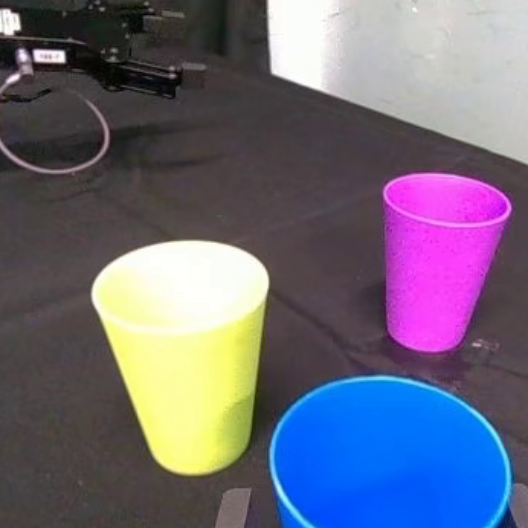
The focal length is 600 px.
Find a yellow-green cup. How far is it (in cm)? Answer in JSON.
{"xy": [177, 304], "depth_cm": 24.9}
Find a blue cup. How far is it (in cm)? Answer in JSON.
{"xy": [391, 476], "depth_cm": 19.0}
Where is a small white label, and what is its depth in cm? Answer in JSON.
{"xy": [43, 57], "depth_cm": 43.0}
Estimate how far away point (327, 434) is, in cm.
18.1
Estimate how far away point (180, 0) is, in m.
0.913
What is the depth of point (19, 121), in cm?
60.4
